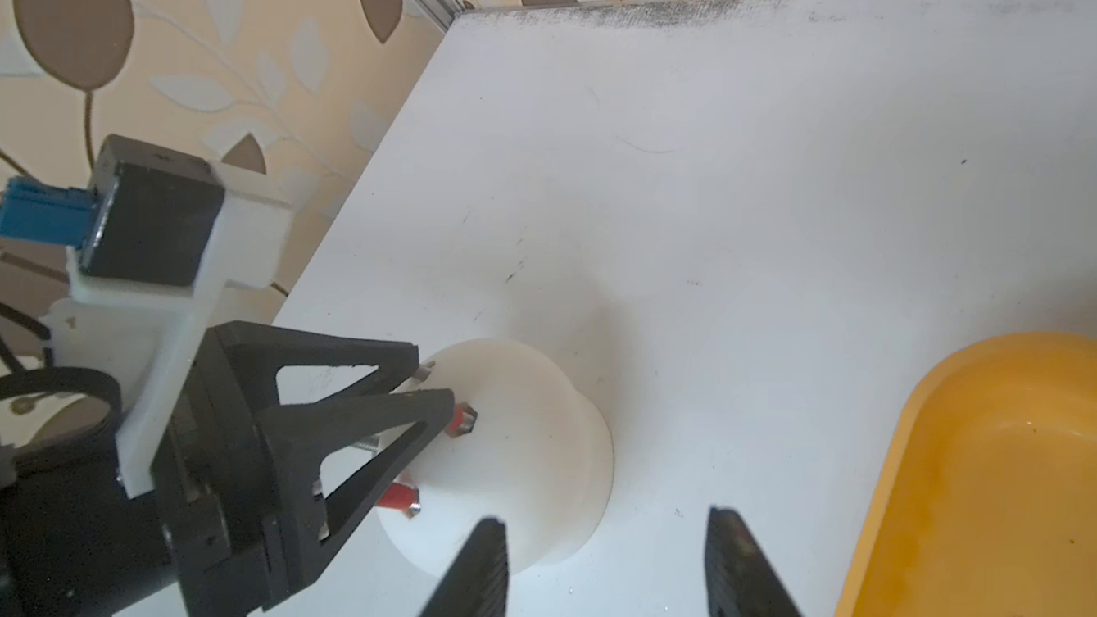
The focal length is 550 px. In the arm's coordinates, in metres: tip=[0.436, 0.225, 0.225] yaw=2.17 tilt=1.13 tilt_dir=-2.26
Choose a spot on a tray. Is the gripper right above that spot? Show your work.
Tray: at (897, 477)
Going straight down, the gripper lands at: (839, 602)
Error right in the image: about 0.040 m
Error up in the image: about 0.037 m
Image right, in the arm's axes = (cos(yaw), sin(yaw)) = (cos(2.17), sin(2.17)) = (-0.564, 0.826)
Image up, in the arm's axes = (-sin(yaw), cos(yaw)) = (-0.826, -0.564)
Move = error right * image right + error up * image up = 0.040 * (-0.564, 0.826) + 0.037 * (-0.826, -0.564) = (-0.053, 0.012) m
Goal = tip + move = (0.436, 0.225) + (-0.053, 0.012) = (0.383, 0.237) m
Distance to move = sqrt((-0.053)^2 + 0.012^2) = 0.054 m
Lined up (within 0.02 m)? 0.054 >= 0.02, so no
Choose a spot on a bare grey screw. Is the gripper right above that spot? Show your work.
Bare grey screw: at (424, 369)
Going straight down, the gripper lands at: (839, 602)
Error right in the image: about -0.164 m
Error up in the image: about 0.094 m
Image right, in the arm's axes = (cos(yaw), sin(yaw)) = (cos(2.17), sin(2.17)) = (-0.564, 0.826)
Image up, in the arm's axes = (-sin(yaw), cos(yaw)) = (-0.826, -0.564)
Move = error right * image right + error up * image up = -0.164 * (-0.564, 0.826) + 0.094 * (-0.826, -0.564) = (0.015, -0.188) m
Goal = tip + move = (0.436, 0.225) + (0.015, -0.188) = (0.451, 0.037) m
Distance to move = sqrt(0.015^2 + (-0.188)^2) = 0.189 m
Lined up (within 0.02 m)? 0.189 >= 0.02, so no
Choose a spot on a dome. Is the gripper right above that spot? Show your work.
Dome: at (530, 436)
Going straight down, the gripper lands at: (839, 602)
Error right in the image: about -0.118 m
Error up in the image: about 0.063 m
Image right, in the arm's axes = (cos(yaw), sin(yaw)) = (cos(2.17), sin(2.17)) = (-0.564, 0.826)
Image up, in the arm's axes = (-sin(yaw), cos(yaw)) = (-0.826, -0.564)
Move = error right * image right + error up * image up = -0.118 * (-0.564, 0.826) + 0.063 * (-0.826, -0.564) = (0.015, -0.133) m
Goal = tip + move = (0.436, 0.225) + (0.015, -0.133) = (0.451, 0.092) m
Distance to move = sqrt(0.015^2 + (-0.133)^2) = 0.134 m
Lined up (within 0.02 m)? 0.134 >= 0.02, so no
